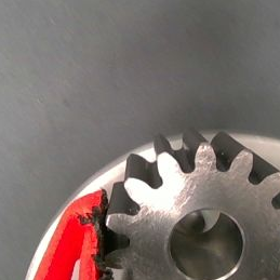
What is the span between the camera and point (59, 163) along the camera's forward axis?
0.138 metres

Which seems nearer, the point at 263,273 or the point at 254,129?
the point at 263,273

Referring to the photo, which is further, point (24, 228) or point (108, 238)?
point (24, 228)

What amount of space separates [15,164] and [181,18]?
0.070 meters

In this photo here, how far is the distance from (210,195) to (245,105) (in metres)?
0.061

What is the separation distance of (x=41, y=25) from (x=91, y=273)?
8.0 centimetres

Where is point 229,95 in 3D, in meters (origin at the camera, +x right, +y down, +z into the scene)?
(0.029, -0.014, 0.135)

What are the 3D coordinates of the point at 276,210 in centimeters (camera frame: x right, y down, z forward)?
(2.7, 1.4, 8.4)

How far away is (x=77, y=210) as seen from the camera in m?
0.087

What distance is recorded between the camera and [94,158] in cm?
13.8

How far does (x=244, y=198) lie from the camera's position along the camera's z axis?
8.3 cm

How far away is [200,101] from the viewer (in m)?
0.135

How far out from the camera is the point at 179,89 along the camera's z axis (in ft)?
0.439

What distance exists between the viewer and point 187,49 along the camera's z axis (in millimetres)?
131

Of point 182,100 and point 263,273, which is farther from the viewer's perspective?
point 182,100

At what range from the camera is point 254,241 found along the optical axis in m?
0.085

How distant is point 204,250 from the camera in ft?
0.301

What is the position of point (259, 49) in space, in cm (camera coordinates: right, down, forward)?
(3.9, -2.9, 13.2)

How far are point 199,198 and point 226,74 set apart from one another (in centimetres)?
6.2

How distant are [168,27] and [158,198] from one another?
2.57 inches

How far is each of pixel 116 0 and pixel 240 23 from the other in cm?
4.0
